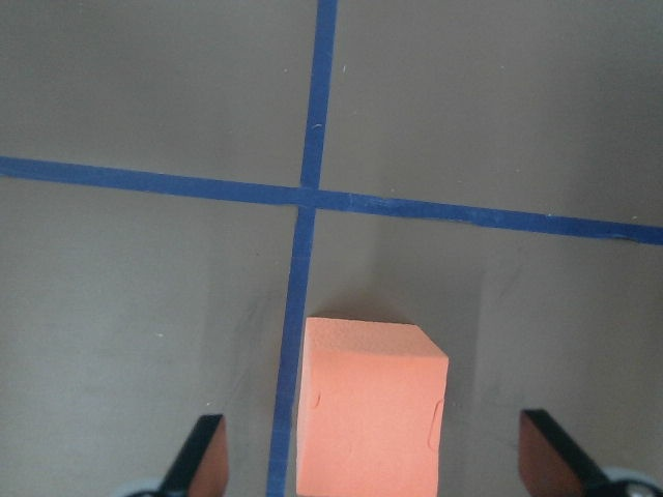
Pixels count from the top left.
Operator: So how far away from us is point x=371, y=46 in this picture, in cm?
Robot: 24.4 centimetres
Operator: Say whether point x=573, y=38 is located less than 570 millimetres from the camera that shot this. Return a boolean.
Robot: true
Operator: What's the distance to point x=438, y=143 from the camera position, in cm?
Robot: 25.0 centimetres
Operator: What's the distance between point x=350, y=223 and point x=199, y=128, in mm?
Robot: 90 millimetres
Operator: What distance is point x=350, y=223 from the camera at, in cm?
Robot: 25.0 centimetres
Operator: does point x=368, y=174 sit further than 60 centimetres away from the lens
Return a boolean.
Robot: false
